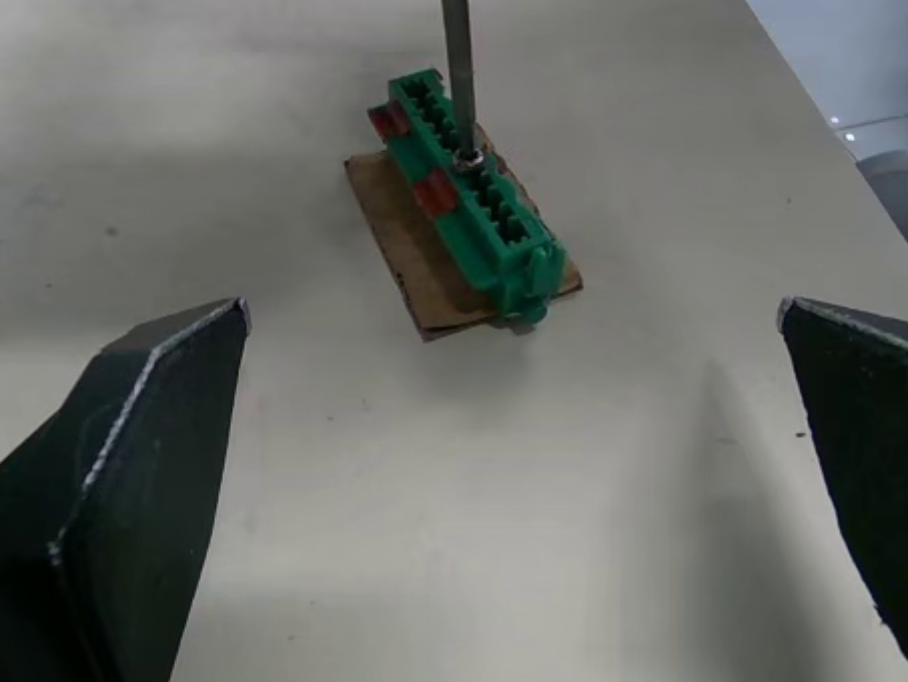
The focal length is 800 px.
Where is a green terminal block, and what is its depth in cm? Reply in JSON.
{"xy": [498, 237], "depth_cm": 10.5}
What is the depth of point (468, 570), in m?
0.101
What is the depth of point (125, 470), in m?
0.065
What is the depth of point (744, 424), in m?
0.114
